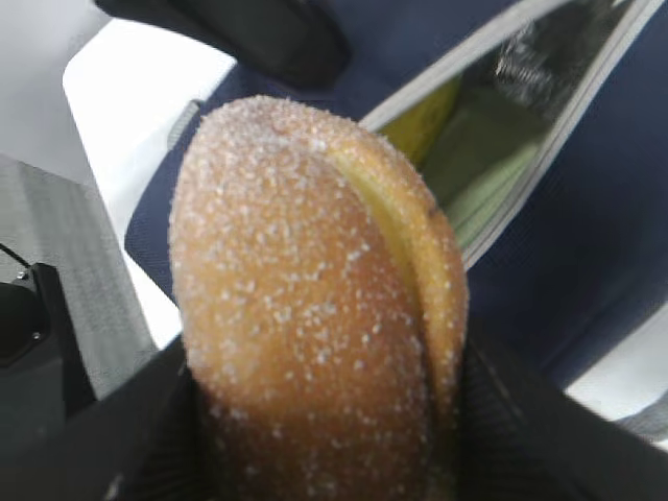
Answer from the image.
Query: Depth of the sugared roll at pixel column 302, row 293 from the viewer?
Result: roughly 7.9cm
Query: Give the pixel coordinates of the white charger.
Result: I can't tell, because I don't see any white charger.
